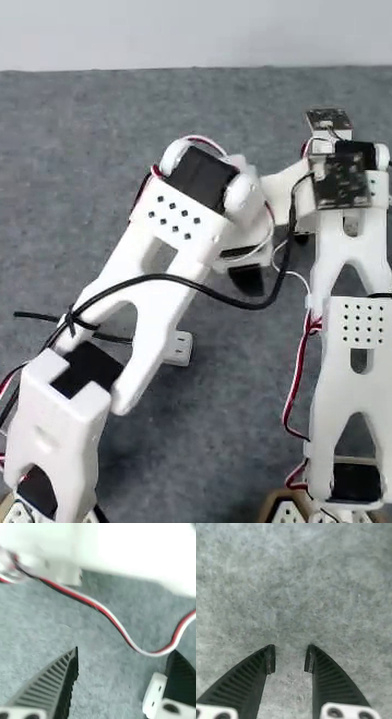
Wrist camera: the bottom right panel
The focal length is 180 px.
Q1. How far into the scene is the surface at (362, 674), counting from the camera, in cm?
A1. Approximately 16.4 cm.

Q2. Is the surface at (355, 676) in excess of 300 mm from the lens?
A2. No.

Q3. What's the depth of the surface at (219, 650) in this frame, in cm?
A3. Approximately 15.8 cm.

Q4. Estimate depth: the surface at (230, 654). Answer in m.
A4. Approximately 0.159 m.

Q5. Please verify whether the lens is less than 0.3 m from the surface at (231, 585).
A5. Yes.

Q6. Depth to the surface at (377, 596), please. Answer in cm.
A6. Approximately 14.4 cm.

